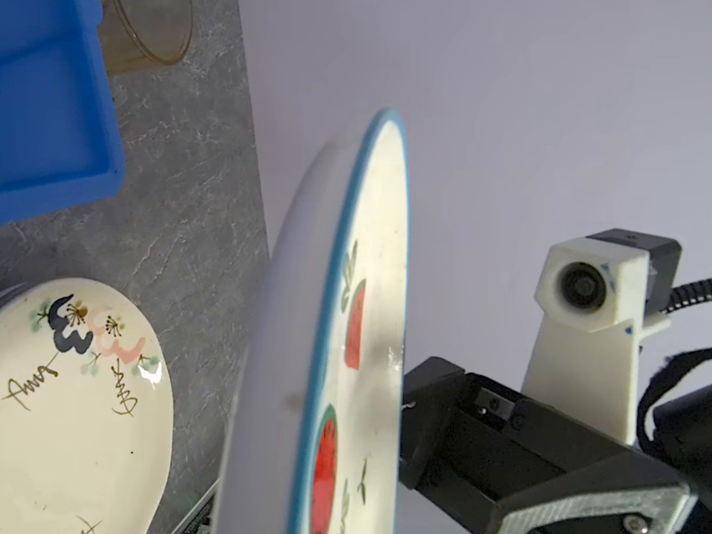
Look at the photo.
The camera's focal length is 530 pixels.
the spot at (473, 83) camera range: 24.8 inches
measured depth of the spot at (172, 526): 17.6 inches
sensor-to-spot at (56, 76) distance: 9.9 inches
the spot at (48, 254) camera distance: 13.0 inches
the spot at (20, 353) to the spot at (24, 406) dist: 1.2 inches
